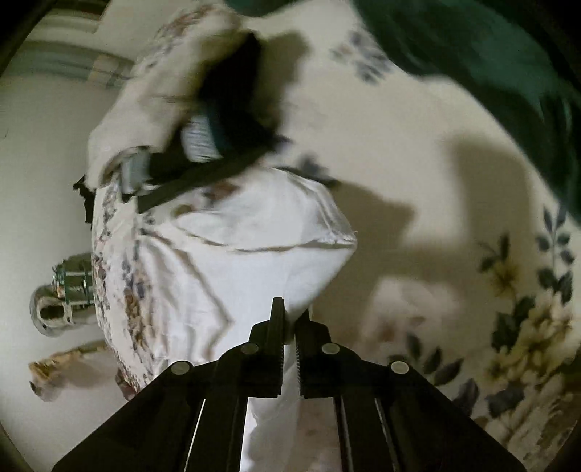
1. distance from camera to point [313, 358]?
About 2.7 inches
2. What's the straight distance from point [346, 395] over to point [178, 383]?
About 2.0 inches
3. For this image, determine the depth of point [178, 383].
About 2.1 inches
